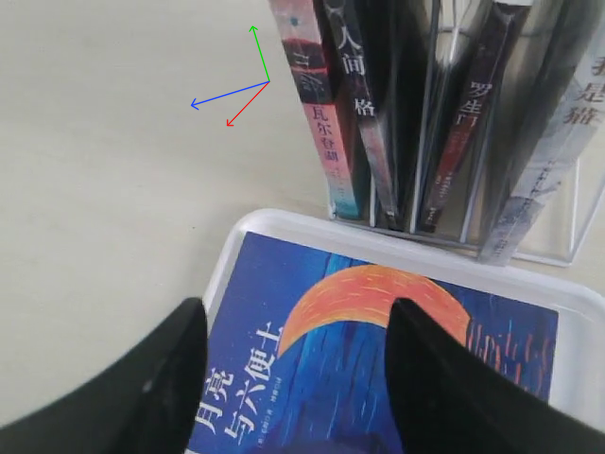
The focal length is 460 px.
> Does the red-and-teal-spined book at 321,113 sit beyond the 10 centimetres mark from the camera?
Yes.
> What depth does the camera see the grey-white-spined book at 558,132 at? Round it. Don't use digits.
Eighteen centimetres.
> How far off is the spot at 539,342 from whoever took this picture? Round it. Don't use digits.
Twenty-eight centimetres.
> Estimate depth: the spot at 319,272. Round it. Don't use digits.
Thirty-three centimetres.
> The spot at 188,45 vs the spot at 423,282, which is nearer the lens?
The spot at 423,282.
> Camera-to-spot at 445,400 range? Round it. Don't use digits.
Eight centimetres.
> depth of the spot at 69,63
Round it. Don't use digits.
Fifty centimetres.
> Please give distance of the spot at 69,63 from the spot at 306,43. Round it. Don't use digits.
Forty-one centimetres.
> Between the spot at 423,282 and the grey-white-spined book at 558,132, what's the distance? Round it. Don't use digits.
Fifteen centimetres.
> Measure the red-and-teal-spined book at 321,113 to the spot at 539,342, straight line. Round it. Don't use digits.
Nineteen centimetres.
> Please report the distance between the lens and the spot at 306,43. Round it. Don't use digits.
Eighteen centimetres.
